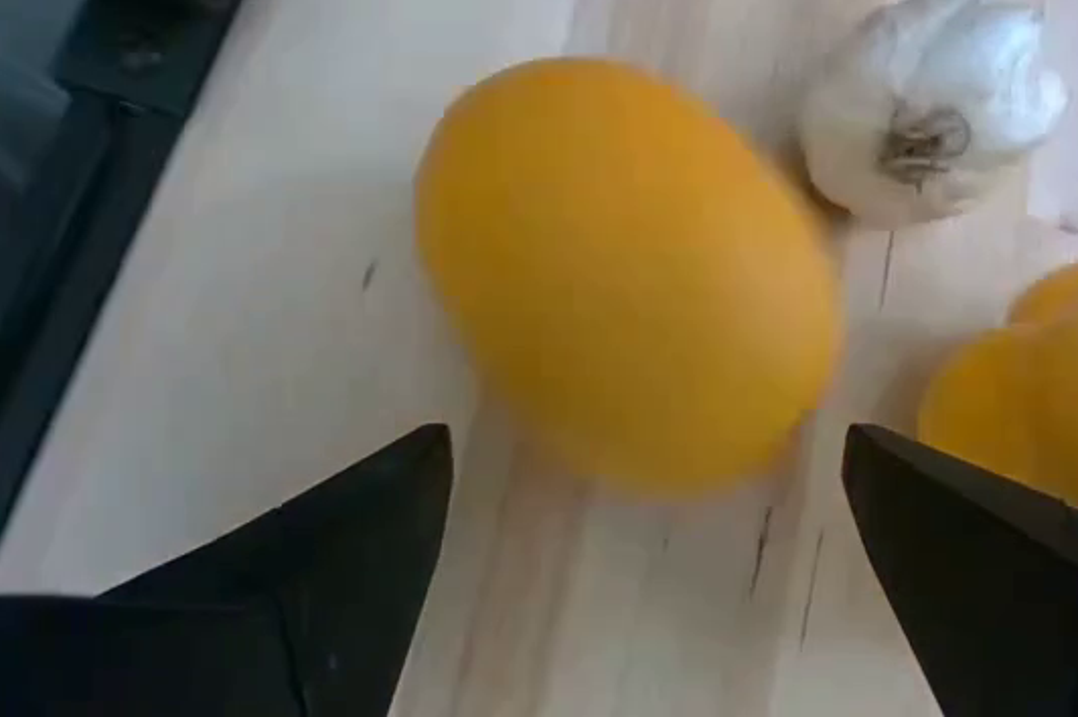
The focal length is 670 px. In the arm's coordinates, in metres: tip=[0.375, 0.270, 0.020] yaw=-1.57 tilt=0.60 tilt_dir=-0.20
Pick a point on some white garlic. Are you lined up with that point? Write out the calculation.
White garlic: at (937, 96)
Going straight down, the gripper lands at: (668, 462)
Error right in the image ≈ 0.051 m
Error up in the image ≈ 0.067 m
Image right, in the arm's axes = (cos(yaw), sin(yaw)) = (cos(-1.57), sin(-1.57)) = (0.001, -1.000)
Image up, in the arm's axes = (-sin(yaw), cos(yaw)) = (1.000, 0.001)
Move = error right · image right + error up · image up = 0.051 · (0.001, -1.000) + 0.067 · (1.000, 0.001) = (0.067, -0.051) m
New position = tip + move = (0.375, 0.270) + (0.067, -0.051) = (0.442, 0.219) m
Distance to move = √(0.067² + (-0.051)²) = 0.084 m
Lined up (within 0.02 m)? 0.084 ≥ 0.02, so no
